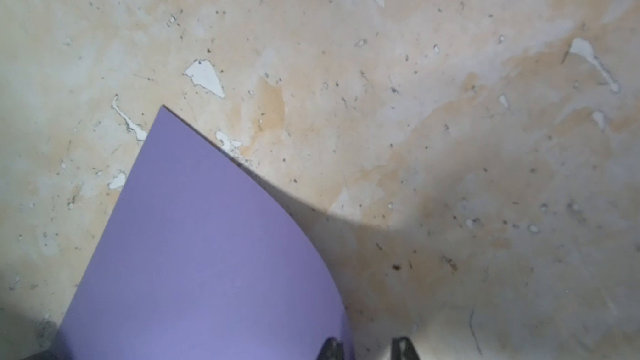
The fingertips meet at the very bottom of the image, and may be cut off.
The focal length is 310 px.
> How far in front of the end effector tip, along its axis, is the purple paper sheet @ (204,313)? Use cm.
3.5 centimetres in the pointing direction.
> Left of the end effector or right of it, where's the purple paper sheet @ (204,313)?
Left.
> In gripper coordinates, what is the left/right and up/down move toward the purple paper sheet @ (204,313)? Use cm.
It's 6.9 centimetres to the left and 2.4 centimetres down.
